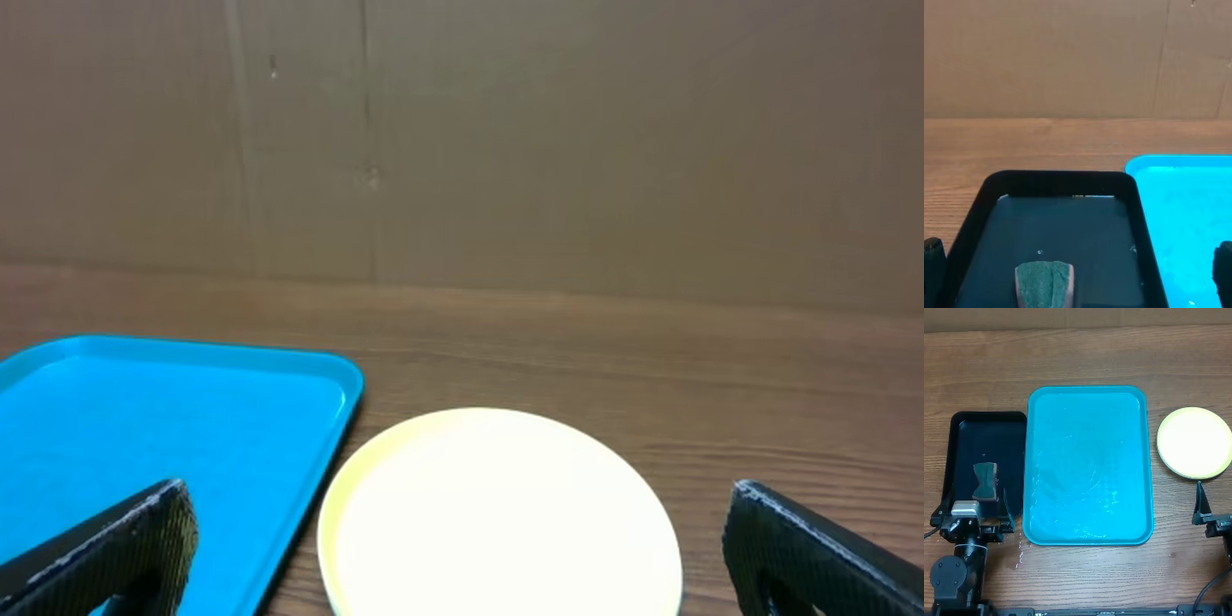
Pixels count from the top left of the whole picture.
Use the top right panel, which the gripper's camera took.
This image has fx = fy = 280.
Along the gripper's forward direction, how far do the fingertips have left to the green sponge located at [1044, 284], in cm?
9.1
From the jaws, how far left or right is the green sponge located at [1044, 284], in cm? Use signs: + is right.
-3.0
